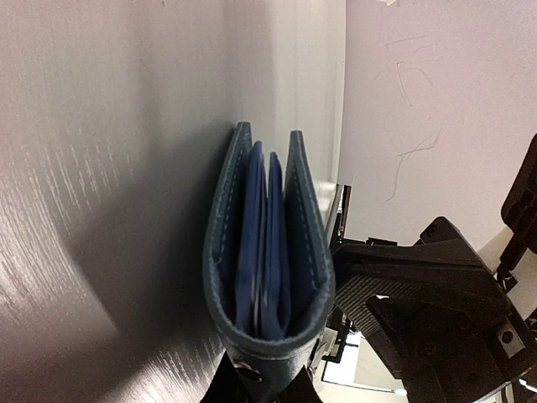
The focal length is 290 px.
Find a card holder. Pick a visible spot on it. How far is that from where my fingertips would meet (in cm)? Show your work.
Where the fingertips would meet: at (259, 344), depth ≈ 9.3 cm
Card holder: at (267, 360), depth ≈ 4.3 cm
Forward = object depth − fingertip depth = 4.3 − 9.3 = -5.0 cm
Right of the fingertips ≈ 0.1 cm
Down from the fingertips ≈ -2.5 cm
Total distance = √(forward² + right² + down²) = √((-5.0)² + 0.1² + (-2.5)²) = 5.6 cm
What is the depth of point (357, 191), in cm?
68.5
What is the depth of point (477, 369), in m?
0.09
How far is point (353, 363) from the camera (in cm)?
395.9
